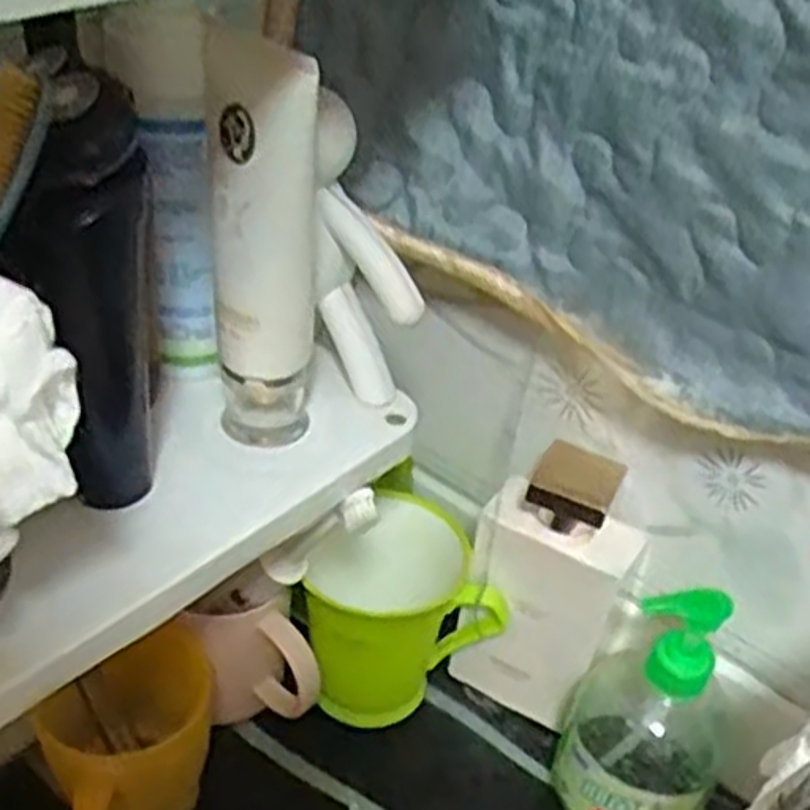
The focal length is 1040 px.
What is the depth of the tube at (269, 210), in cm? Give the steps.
Edges: (258, 32), (258, 446)
Real span ≈ 15.9 cm
Span in the image = 446 − 32 = 414 px
Distance from the camera = focal length × real span / span in the image = 1040 × 15.9 / 414 = 39.9 cm
